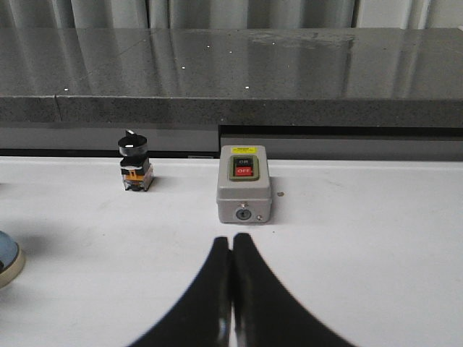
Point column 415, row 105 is 0.087 meters above the table.
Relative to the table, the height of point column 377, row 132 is 0.039 meters.
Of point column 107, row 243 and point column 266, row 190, point column 266, row 190 is higher.
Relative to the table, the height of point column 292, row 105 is 0.086 meters.
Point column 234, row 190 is 0.045 meters above the table.
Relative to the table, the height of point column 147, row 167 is 0.029 meters.
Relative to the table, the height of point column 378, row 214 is 0.000 meters.
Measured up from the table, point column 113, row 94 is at 0.095 meters.
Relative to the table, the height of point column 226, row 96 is 0.095 meters.
